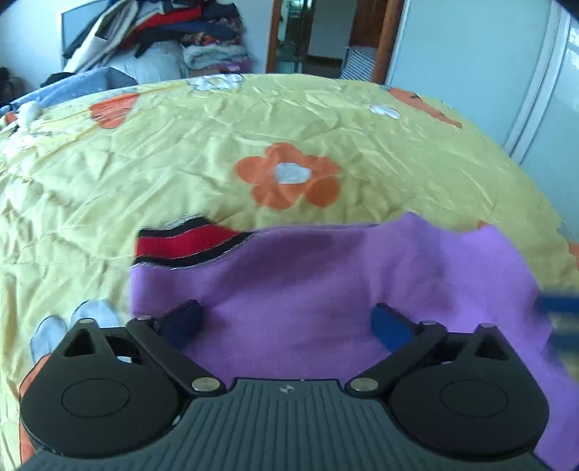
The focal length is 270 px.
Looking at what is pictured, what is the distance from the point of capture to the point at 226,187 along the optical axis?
8.47 inches

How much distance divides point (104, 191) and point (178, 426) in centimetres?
22.4

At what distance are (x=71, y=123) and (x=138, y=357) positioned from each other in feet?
1.36

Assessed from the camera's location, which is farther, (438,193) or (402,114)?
(402,114)

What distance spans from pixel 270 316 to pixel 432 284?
9.9 centimetres

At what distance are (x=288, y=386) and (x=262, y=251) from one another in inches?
3.79

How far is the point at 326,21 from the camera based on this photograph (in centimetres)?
277.8

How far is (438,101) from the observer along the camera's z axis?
51.9cm

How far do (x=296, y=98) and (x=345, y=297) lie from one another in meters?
0.34

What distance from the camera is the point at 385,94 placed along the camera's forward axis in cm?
46.1

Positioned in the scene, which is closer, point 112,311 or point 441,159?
point 112,311

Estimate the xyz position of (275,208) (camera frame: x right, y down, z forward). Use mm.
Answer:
(-8, -26, 203)

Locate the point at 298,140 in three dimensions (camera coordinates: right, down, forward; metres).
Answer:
(0.013, -0.111, 0.277)

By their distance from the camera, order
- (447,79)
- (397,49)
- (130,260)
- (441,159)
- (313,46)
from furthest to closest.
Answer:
(313,46), (397,49), (447,79), (441,159), (130,260)

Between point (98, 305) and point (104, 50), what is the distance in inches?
65.82

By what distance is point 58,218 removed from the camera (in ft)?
0.56

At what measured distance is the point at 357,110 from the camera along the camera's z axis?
36.3 centimetres

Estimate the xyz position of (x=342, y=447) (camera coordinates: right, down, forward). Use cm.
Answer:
(1.1, 3.9, 3.9)

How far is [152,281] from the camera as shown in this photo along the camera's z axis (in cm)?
13.8

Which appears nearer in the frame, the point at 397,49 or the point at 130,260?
the point at 130,260

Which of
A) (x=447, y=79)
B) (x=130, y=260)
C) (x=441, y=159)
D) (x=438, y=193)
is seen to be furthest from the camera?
(x=447, y=79)

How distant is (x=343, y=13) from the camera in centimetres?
265.4

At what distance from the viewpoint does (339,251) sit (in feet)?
0.53
